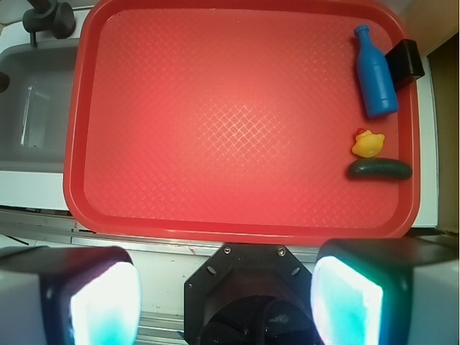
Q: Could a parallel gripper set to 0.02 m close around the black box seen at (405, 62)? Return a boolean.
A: false
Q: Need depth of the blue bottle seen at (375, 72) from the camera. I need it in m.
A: 0.254 m
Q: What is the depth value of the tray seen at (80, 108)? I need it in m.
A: 0.280 m
